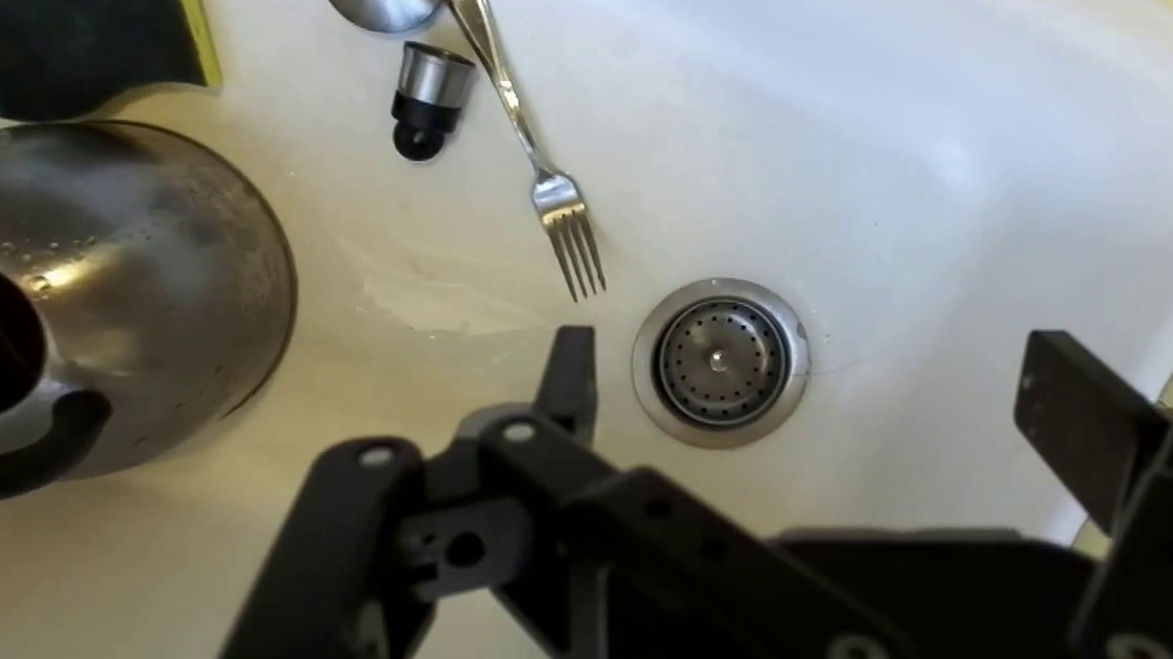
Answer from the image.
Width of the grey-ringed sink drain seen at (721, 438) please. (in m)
About 0.112 m, judging by the image.
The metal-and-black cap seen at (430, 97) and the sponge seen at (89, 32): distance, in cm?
They're about 18.2 cm apart.
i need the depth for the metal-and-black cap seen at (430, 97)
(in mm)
Looks like 429 mm.
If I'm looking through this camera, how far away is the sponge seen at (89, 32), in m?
0.421 m or so.
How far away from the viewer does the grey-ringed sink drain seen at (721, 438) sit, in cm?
The grey-ringed sink drain seen at (721, 438) sits about 50.9 cm away.
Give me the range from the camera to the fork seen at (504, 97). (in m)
Around 0.452 m.
